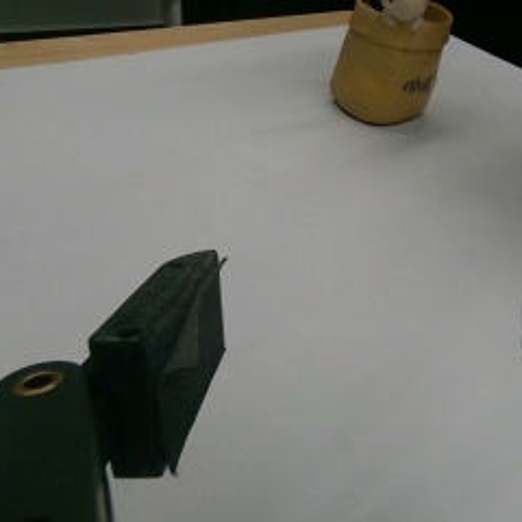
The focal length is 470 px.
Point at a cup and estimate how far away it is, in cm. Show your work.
Position in the image: (390, 75)
Endpoints: (342, 44), (435, 73)
Size in pixels = √((435 - 342)² + (73 - 44)²) = 97 px
True size ≈ 7.5 cm
Distance = focal length · true size / size in pixels = 470 · 7.5 / 97 = 36.3 cm
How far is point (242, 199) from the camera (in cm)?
27.8
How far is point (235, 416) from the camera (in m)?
0.179
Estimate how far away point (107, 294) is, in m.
0.210
